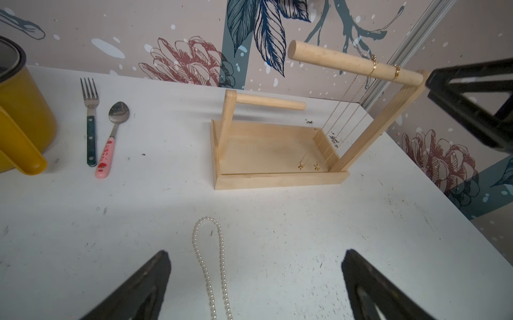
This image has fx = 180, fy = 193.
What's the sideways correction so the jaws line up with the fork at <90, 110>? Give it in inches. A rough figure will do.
I'd say 13 in to the left.
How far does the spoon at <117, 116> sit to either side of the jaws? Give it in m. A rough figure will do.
I'd say 0.28 m to the left.
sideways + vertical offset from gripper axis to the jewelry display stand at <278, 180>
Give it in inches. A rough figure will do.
Go 2 in to the right and 4 in down.
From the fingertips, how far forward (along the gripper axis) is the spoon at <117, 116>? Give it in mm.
300 mm.
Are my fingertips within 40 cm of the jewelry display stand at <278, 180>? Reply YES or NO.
YES
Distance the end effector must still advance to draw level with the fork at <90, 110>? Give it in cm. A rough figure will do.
30 cm forward.
